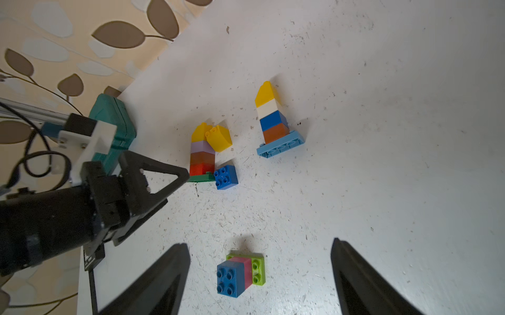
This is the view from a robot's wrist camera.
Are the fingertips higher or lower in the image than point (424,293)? In the image, the fingertips appear higher than point (424,293).
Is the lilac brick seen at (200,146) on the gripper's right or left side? My answer: left.
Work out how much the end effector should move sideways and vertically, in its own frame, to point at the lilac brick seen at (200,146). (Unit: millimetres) To line the gripper up with the lilac brick seen at (200,146) in its own frame, it should move 103 millimetres to the left and 43 millimetres down.
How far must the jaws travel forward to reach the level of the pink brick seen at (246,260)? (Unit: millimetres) The pink brick seen at (246,260) is 100 millimetres ahead.
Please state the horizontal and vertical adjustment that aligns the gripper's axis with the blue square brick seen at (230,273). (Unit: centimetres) To center the blue square brick seen at (230,273) on the tool axis, the gripper moves 3.5 centimetres to the left and 14.3 centimetres down.
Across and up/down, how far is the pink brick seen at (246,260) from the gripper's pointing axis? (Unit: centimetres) The sideways and vertical offset from the gripper's axis to the pink brick seen at (246,260) is 1.6 centimetres to the left and 15.3 centimetres down.
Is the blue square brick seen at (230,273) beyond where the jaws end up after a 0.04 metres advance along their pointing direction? yep
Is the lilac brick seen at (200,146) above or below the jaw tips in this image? The lilac brick seen at (200,146) appears above the jaw tips in the image.
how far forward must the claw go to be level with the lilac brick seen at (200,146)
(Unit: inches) Estimated 9.0 inches.
